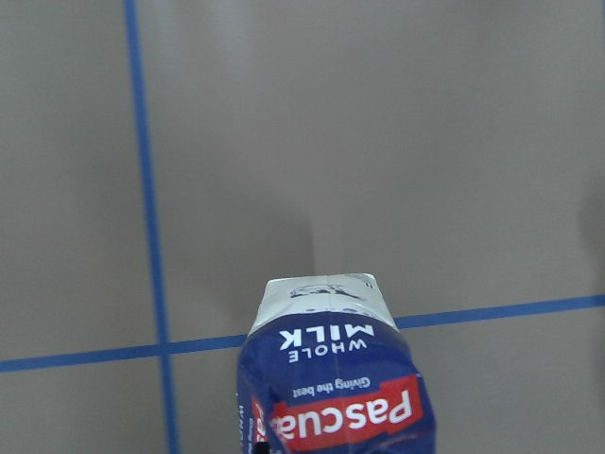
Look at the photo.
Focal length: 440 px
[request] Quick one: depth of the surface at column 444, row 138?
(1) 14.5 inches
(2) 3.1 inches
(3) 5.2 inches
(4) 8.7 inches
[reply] 1
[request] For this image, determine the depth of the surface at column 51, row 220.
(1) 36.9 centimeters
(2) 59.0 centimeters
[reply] 1
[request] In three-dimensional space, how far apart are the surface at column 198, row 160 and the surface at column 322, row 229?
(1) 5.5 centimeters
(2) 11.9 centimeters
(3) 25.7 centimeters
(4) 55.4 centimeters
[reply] 2
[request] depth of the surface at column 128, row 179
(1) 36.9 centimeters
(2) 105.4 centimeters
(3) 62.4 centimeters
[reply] 1
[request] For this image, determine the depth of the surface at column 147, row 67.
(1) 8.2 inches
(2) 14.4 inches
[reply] 2
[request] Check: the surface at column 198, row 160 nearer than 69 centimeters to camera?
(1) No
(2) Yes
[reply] 2
